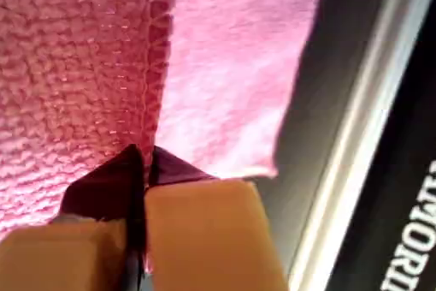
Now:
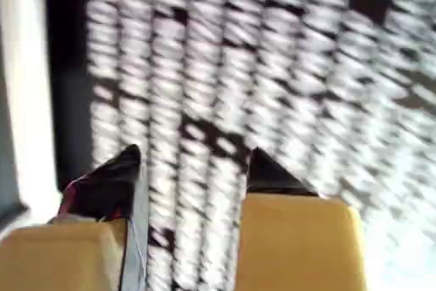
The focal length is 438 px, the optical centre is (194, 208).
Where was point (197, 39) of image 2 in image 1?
out of view
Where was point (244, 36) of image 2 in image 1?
out of view
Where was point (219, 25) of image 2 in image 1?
out of view
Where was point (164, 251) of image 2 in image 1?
out of view
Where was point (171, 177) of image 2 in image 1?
out of view
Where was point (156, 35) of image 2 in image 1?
out of view
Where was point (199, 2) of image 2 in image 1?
out of view
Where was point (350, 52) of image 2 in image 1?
out of view
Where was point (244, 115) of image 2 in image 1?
out of view
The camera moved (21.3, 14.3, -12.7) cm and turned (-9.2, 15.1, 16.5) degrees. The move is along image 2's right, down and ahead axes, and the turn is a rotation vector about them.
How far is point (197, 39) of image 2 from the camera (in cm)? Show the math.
In image 1: out of view, so can't triangulate
Estimated depth ≈ 52.6 cm
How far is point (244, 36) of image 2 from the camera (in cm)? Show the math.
In image 1: out of view, so can't triangulate
Estimated depth ≈ 50.7 cm
